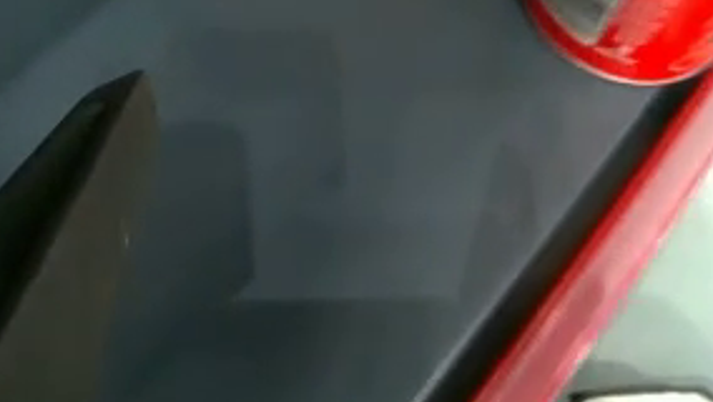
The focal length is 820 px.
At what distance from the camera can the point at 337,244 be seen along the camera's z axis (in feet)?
0.691

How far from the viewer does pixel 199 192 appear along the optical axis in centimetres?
21.4

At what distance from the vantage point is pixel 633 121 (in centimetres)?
22.6

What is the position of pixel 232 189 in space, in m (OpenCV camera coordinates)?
(-0.031, -0.003, 0.214)

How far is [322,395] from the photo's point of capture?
198 millimetres

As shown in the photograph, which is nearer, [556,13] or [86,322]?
[86,322]

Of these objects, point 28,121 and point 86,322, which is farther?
point 28,121

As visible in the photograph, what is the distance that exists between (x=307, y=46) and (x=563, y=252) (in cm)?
8.9

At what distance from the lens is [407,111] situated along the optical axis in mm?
224

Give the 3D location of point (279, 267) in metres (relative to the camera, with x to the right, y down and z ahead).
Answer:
(-0.018, 0.016, 0.208)

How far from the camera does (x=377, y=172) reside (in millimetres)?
217

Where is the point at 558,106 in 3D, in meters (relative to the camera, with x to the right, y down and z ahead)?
(0.057, -0.026, 0.226)

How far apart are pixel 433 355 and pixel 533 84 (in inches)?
3.19

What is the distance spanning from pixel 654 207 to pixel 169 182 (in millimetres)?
136

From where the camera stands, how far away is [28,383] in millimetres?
88

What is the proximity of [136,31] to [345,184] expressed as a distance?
0.237 ft

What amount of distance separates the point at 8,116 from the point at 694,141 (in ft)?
0.624

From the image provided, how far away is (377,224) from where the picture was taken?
21.3 cm

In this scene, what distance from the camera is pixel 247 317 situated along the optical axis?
0.204 meters

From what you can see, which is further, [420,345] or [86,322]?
[420,345]

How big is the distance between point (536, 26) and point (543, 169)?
1.78 inches
